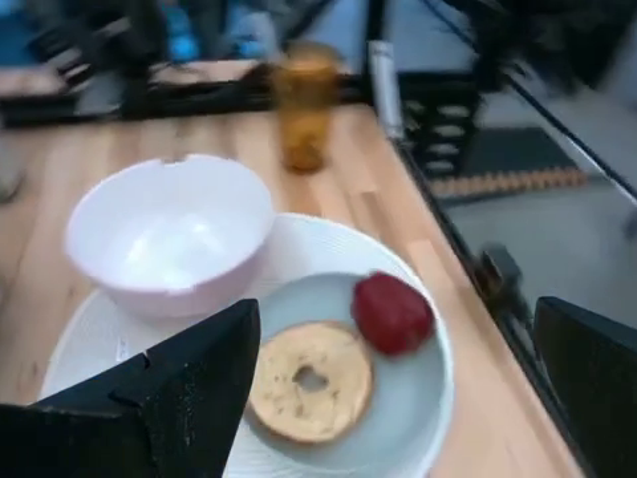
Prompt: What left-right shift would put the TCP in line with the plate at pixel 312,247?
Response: Probably 2.6 inches left.

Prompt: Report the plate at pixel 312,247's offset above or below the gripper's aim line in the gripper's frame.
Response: In the tool frame, the vertical correction needed to align with the plate at pixel 312,247 is 4.8 inches down.

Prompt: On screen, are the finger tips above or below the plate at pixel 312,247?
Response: The finger tips appear below the plate at pixel 312,247 in the photo.

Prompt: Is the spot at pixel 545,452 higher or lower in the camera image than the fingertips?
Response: The spot at pixel 545,452 is lower in the camera image.

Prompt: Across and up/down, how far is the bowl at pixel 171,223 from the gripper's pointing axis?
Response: The alignment correction needed for the bowl at pixel 171,223 in the gripper's frame is 8.4 inches left and 3.2 inches down.

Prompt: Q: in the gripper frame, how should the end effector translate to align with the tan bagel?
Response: Move the gripper 2.0 inches left and 6.6 inches down.

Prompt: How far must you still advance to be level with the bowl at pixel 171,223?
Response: 13.5 inches or so.

